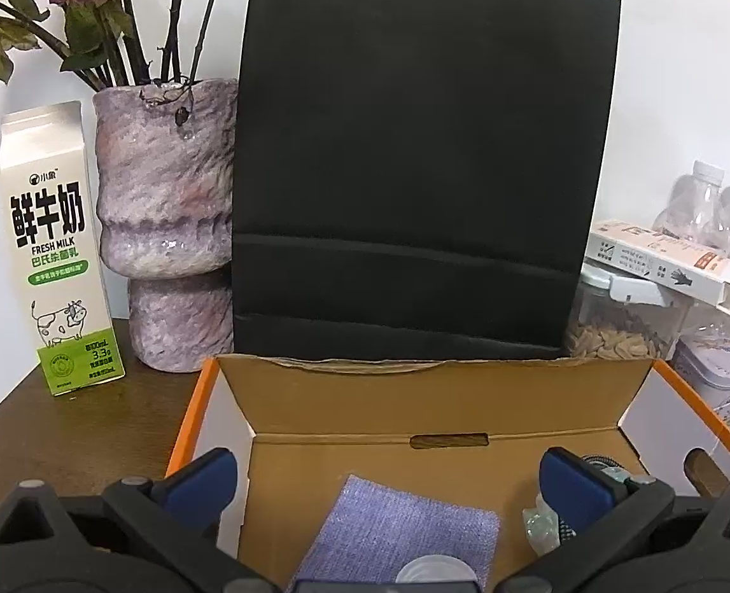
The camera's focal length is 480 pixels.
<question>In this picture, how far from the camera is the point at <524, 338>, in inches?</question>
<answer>Looks like 13.6 in.</answer>
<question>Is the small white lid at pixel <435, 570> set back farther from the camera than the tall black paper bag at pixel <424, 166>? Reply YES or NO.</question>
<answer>NO</answer>
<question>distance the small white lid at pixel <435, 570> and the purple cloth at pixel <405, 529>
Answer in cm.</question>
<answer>I get 3.8 cm.</answer>
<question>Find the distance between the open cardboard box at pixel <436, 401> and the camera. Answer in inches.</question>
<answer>Roughly 12.4 in from the viewpoint.</answer>
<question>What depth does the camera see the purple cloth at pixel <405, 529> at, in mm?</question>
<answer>Estimated at 249 mm.</answer>
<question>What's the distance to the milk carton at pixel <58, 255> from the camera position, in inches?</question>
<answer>Approximately 12.1 in.</answer>
